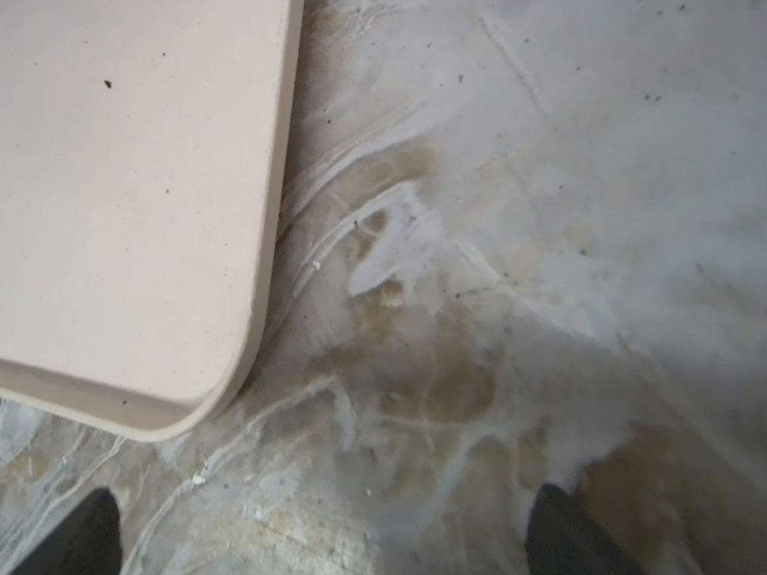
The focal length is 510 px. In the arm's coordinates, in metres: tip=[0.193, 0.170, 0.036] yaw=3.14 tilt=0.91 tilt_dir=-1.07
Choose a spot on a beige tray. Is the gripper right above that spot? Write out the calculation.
Beige tray: pixel (59, 272)
Spot straight below the gripper: (386, 494)
Offset right in the image ≈ -0.131 m
Offset up in the image ≈ 0.060 m
Image right, in the arm's axes = (cos(yaw), sin(yaw)) = (cos(3.14), sin(3.14)) = (-1.000, 0.002)
Image up, in the arm's axes = (-sin(yaw), cos(yaw)) = (-0.002, -1.000)
Move = offset right × image right + offset up × image up = -0.131 × (-1.000, 0.002) + 0.060 × (-0.002, -1.000) = (0.131, -0.060) m
Goal = tip + move = (0.193, 0.170) + (0.131, -0.060) = (0.324, 0.110) m
Distance to move = √(0.131² + (-0.060)²) = 0.144 m
Lined up (within 0.02 m)? 0.144 ≥ 0.02, so no
